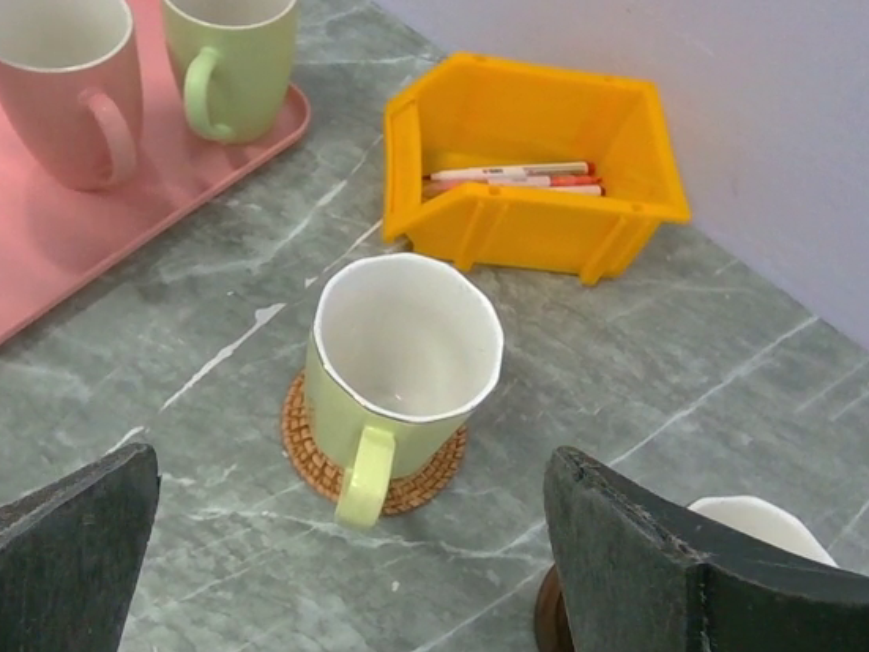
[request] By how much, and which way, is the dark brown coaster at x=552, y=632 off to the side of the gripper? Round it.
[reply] Best guess: 10 cm to the right.
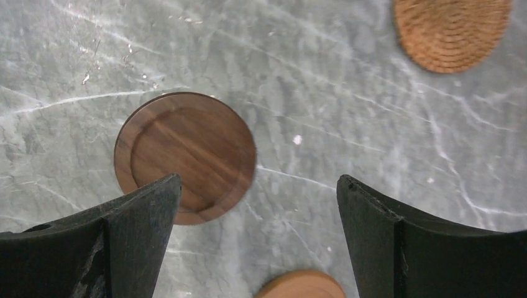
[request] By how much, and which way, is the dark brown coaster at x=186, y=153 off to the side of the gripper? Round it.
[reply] Best guess: 5 cm to the left.
